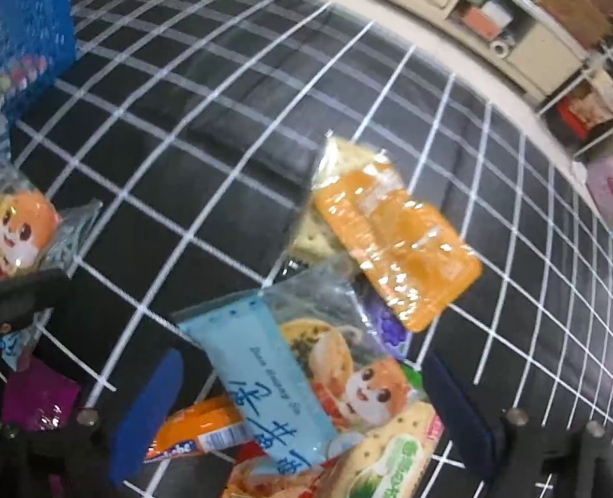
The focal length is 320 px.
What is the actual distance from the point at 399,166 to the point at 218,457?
21.5 centimetres

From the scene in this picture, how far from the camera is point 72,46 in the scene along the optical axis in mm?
169

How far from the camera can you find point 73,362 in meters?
0.129

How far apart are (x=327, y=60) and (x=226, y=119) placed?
111mm

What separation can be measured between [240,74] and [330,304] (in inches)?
7.22

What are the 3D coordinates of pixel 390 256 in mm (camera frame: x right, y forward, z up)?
(44, 162, -4)

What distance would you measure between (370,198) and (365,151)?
35 millimetres

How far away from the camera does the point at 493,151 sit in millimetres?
251

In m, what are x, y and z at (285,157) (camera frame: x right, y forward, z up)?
(-0.013, 0.195, 0.058)

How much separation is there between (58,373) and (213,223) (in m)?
0.126

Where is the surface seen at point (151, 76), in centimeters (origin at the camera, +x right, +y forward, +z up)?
(-11.6, 19.4, 13.2)

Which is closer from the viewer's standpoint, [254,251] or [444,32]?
[254,251]

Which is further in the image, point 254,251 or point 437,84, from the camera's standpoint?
point 437,84

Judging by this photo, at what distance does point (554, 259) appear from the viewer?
0.231m

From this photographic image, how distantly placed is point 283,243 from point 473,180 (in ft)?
0.548

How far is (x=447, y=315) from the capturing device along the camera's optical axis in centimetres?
18.7

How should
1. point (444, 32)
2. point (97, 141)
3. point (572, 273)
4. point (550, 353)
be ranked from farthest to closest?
point (444, 32) > point (572, 273) > point (550, 353) > point (97, 141)

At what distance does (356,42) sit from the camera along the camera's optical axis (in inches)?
10.00

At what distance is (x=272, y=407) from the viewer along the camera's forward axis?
0.115 m

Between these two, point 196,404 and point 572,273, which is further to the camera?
point 572,273

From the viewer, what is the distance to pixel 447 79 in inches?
10.60

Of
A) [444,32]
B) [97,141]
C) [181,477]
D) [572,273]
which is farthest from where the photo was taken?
[444,32]

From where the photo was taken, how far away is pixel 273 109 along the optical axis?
0.205 meters
